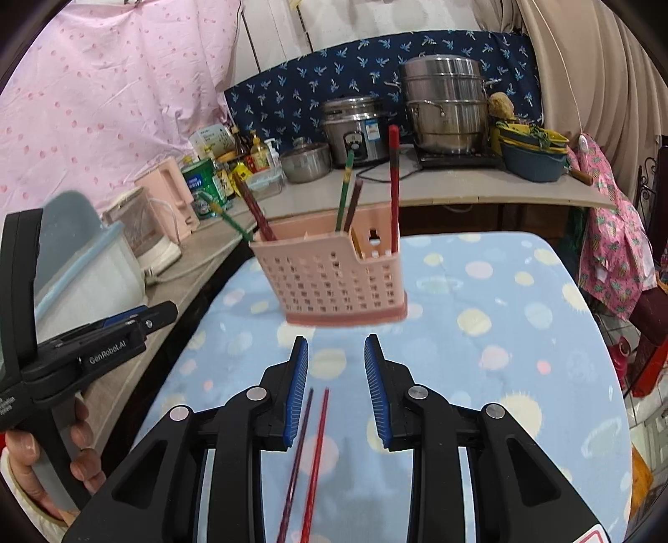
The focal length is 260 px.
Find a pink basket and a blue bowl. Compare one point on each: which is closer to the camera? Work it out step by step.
Pink basket: pixel (316, 274), depth: about 31.7 cm
Blue bowl: pixel (537, 166), depth: about 49.8 cm
Compare the depths: 31.7 < 49.8
Answer: pink basket
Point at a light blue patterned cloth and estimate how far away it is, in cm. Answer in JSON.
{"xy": [499, 325], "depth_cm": 28.9}
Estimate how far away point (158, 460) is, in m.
0.046
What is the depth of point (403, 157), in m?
0.878
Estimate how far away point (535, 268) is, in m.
0.342
